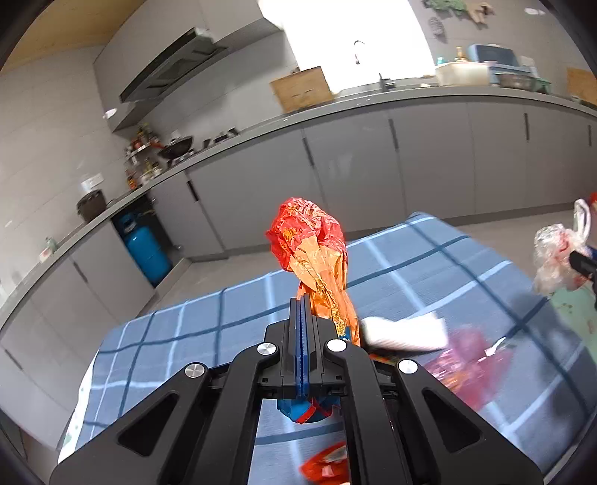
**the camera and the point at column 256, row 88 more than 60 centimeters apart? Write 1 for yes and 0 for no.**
1

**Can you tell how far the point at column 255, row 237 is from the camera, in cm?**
152.4 centimeters

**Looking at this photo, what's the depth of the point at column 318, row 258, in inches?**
5.7 inches

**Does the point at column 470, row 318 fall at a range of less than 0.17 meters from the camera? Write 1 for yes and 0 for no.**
0

